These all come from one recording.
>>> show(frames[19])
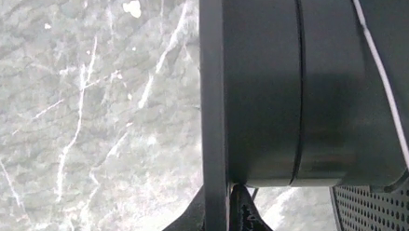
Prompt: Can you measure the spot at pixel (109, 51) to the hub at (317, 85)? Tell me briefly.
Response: My estimate is 21.1 cm.

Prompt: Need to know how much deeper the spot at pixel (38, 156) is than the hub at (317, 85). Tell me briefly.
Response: Roughly 20.7 cm.

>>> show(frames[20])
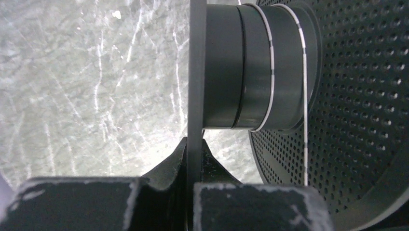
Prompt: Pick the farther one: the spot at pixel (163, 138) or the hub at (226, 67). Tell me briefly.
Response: That would be the spot at pixel (163, 138).

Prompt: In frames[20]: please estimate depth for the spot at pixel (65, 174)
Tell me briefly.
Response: 39.2 cm from the camera.

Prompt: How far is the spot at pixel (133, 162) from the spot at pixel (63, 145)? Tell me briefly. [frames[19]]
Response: I'd say 5.5 cm.

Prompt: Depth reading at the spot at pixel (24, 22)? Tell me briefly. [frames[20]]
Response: The camera is 31.2 cm from the spot at pixel (24, 22).

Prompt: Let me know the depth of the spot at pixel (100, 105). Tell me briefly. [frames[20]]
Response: Roughly 35.3 cm from the viewpoint.

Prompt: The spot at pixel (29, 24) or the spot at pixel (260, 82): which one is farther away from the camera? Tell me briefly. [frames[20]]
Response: I think the spot at pixel (29, 24).

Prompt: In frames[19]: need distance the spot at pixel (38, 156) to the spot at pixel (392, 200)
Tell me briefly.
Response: Roughly 27.1 cm.

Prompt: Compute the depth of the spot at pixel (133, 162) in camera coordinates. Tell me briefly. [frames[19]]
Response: It's roughly 31.5 cm from the lens.

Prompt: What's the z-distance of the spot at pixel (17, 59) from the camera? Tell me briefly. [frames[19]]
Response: About 31.1 cm from the camera.

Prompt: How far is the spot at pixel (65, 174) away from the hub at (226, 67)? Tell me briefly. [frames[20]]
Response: Roughly 41.9 cm.

